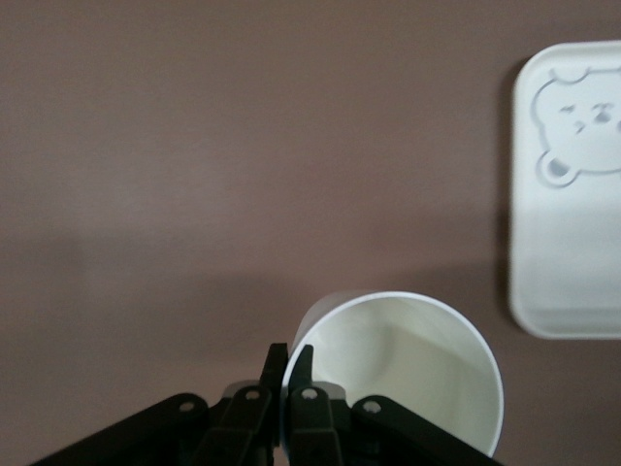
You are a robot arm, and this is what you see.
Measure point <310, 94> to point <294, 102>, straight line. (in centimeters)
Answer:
1.4 centimeters
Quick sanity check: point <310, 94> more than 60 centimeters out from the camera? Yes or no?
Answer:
no
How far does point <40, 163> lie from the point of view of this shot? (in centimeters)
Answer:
32.3 centimeters
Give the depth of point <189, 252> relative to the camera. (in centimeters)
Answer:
31.9 centimeters
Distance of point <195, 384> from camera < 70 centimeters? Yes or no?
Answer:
yes
